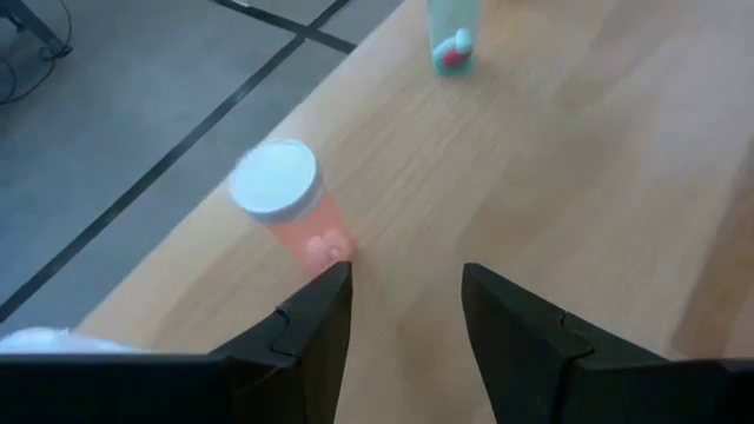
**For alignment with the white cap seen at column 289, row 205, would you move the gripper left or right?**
The side of the gripper that the white cap seen at column 289, row 205 is on is the left.

